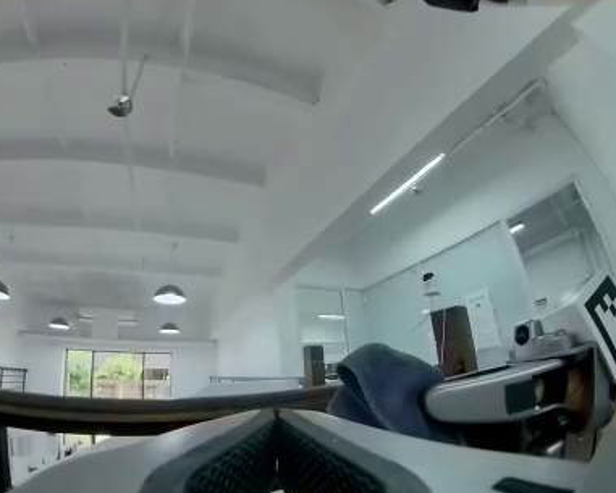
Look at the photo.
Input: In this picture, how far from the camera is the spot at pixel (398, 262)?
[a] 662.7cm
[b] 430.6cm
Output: b
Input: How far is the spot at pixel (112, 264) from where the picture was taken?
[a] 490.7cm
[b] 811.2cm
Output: a
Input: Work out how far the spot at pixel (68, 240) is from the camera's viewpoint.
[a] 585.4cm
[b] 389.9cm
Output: b
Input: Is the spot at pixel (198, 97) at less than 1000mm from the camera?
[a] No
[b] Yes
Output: a
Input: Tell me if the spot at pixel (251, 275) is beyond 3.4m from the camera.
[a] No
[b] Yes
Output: b
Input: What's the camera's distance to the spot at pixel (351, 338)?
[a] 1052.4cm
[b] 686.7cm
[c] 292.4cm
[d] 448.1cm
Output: d
